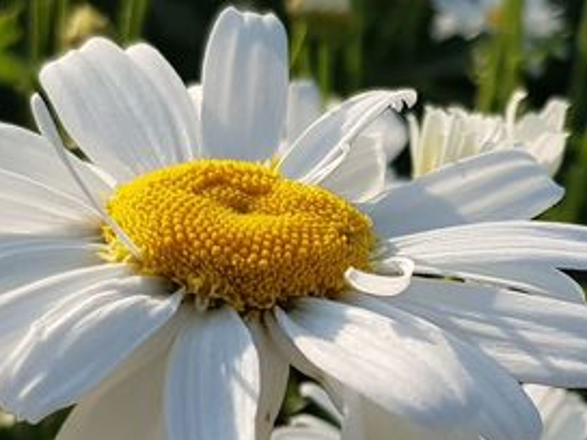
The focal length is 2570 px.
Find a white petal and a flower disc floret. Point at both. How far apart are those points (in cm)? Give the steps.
White petal: pixel (413, 369), depth: about 25.6 cm
Flower disc floret: pixel (238, 234), depth: about 27.8 cm
Gap across the image: about 2.3 cm
Depth gap = 27.8 - 25.6 = 2.2 cm
Total distance = sqrt(gap across the image^2 + depth gap^2) = sqrt(2.3^2 + 2.2^2) = 3.2 cm
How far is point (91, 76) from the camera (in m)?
0.308
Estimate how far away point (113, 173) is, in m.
0.300
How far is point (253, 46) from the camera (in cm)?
31.5
